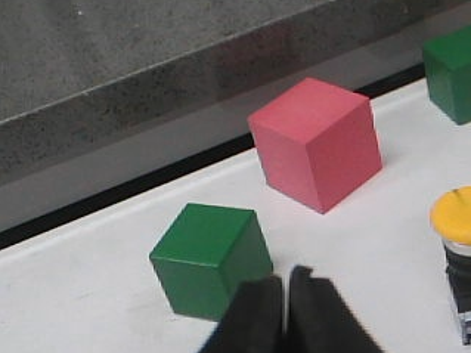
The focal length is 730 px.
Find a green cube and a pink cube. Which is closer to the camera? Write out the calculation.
Green cube: pixel (211, 250), depth ≈ 40.9 cm
Pink cube: pixel (316, 139), depth ≈ 45.7 cm
Compare the depths: 40.9 < 45.7
Answer: green cube
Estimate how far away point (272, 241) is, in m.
0.477
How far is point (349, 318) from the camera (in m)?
0.097
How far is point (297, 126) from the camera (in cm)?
46.9
